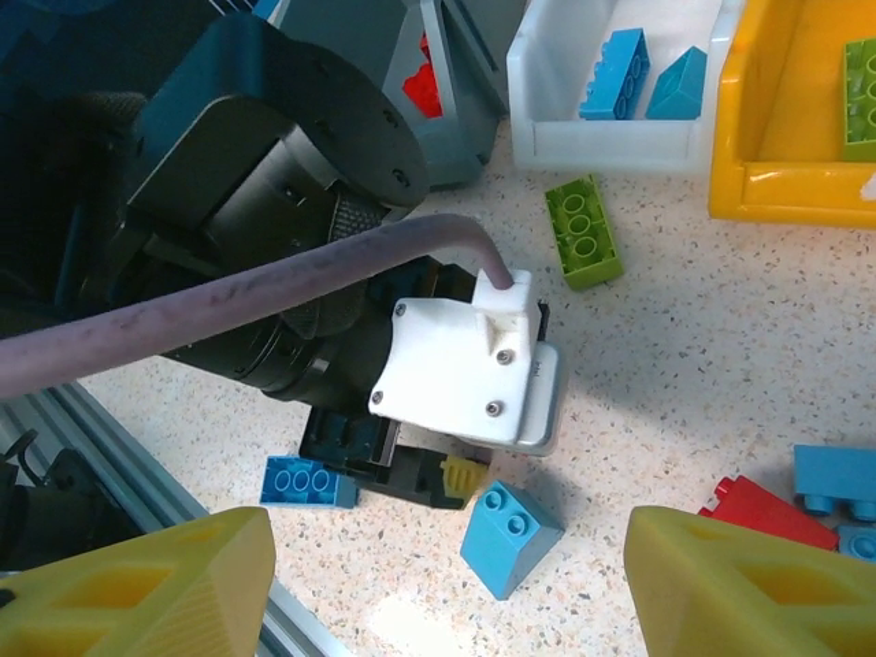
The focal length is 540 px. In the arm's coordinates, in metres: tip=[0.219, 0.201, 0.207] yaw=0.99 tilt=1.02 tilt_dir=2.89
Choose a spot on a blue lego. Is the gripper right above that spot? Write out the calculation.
Blue lego: at (512, 533)
Spot straight below the gripper: (646, 577)
Offset right in the image ~ -0.048 m
Offset up in the image ~ 0.019 m
Image right, in the arm's axes = (cos(yaw), sin(yaw)) = (cos(0.99), sin(0.99)) = (0.549, 0.836)
Image up, in the arm's axes = (-sin(yaw), cos(yaw)) = (-0.836, 0.549)
Move = offset right * image right + offset up * image up = -0.048 * (0.549, 0.836) + 0.019 * (-0.836, 0.549) = (-0.042, -0.030) m
New position = tip + move = (0.219, 0.201) + (-0.042, -0.030) = (0.177, 0.171) m
Distance to move = sqrt((-0.042)**2 + (-0.030)**2) = 0.052 m
Lined up (within 0.02 m)? 0.052 >= 0.02, so no
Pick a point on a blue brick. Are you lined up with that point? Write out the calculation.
Blue brick: at (831, 475)
Spot straight below the gripper: (646, 577)
Offset right in the image ~ 0.080 m
Offset up in the image ~ 0.032 m
Image right, in the arm's axes = (cos(yaw), sin(yaw)) = (cos(0.99), sin(0.99)) = (0.549, 0.836)
Image up, in the arm's axes = (-sin(yaw), cos(yaw)) = (-0.836, 0.549)
Move = offset right * image right + offset up * image up = 0.080 * (0.549, 0.836) + 0.032 * (-0.836, 0.549) = (0.017, 0.084) m
New position = tip + move = (0.219, 0.201) + (0.017, 0.084) = (0.236, 0.285) m
Distance to move = sqrt(0.017**2 + 0.084**2) = 0.086 m
Lined up (within 0.02 m)? 0.086 >= 0.02, so no
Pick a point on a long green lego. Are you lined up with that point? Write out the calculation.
Long green lego: at (582, 229)
Spot straight below the gripper: (646, 577)
Offset right in the image ~ 0.000 m
Offset up in the image ~ 0.189 m
Image right, in the arm's axes = (cos(yaw), sin(yaw)) = (cos(0.99), sin(0.99)) = (0.549, 0.836)
Image up, in the arm's axes = (-sin(yaw), cos(yaw)) = (-0.836, 0.549)
Move = offset right * image right + offset up * image up = 0.000 * (0.549, 0.836) + 0.189 * (-0.836, 0.549) = (-0.158, 0.104) m
New position = tip + move = (0.219, 0.201) + (-0.158, 0.104) = (0.061, 0.305) m
Distance to move = sqrt((-0.158)**2 + 0.104**2) = 0.189 m
Lined up (within 0.02 m)? 0.189 >= 0.02, so no
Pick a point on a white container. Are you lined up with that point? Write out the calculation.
White container: at (555, 51)
Spot straight below the gripper: (646, 577)
Offset right in the image ~ 0.009 m (as if seen from straight overhead; perspective puts the point's pixel left of the landing spot)
Offset up in the image ~ 0.298 m
Image right, in the arm's axes = (cos(yaw), sin(yaw)) = (cos(0.99), sin(0.99)) = (0.549, 0.836)
Image up, in the arm's axes = (-sin(yaw), cos(yaw)) = (-0.836, 0.549)
Move = offset right * image right + offset up * image up = 0.009 * (0.549, 0.836) + 0.298 * (-0.836, 0.549) = (-0.244, 0.171) m
New position = tip + move = (0.219, 0.201) + (-0.244, 0.171) = (-0.025, 0.372) m
Distance to move = sqrt((-0.244)**2 + 0.171**2) = 0.298 m
Lined up (within 0.02 m)? 0.298 >= 0.02, so no
